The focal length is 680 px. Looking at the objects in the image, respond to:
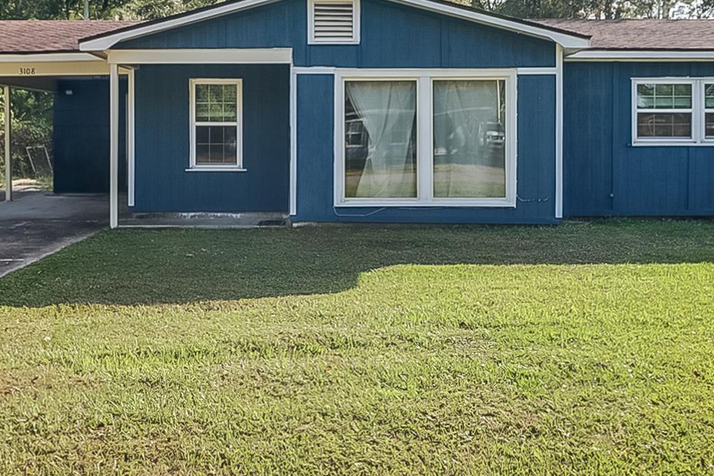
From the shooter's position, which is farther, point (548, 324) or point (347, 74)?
point (347, 74)

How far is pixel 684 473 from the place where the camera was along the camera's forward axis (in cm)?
329

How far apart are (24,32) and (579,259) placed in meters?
10.6

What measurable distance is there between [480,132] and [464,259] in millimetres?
2870

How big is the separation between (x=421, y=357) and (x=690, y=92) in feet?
28.8

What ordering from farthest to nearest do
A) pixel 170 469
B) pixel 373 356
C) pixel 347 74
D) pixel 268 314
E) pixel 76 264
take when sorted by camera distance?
1. pixel 347 74
2. pixel 76 264
3. pixel 268 314
4. pixel 373 356
5. pixel 170 469

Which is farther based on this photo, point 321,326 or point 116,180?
point 116,180

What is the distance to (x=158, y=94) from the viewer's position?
1112cm

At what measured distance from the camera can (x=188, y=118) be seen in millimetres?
11209

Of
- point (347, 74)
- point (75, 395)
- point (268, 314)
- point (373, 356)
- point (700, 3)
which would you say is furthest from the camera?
point (700, 3)

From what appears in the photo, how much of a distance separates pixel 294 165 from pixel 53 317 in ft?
16.4

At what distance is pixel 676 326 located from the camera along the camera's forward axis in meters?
5.53

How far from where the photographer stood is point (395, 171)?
33.9 ft

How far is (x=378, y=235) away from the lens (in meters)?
9.75

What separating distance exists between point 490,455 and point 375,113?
290 inches

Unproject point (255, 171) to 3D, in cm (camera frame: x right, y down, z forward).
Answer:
(-174, -115, 1137)

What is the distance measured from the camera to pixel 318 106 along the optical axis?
9.99 m

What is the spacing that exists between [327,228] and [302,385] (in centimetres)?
606

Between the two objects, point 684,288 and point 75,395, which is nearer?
point 75,395

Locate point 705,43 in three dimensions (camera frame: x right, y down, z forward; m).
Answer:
(5.72, -3.23, 11.10)

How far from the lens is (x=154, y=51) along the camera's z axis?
31.8ft

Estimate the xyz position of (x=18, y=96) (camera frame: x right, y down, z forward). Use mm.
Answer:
(-13217, -5537, 25425)

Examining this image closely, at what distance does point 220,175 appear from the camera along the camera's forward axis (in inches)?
446
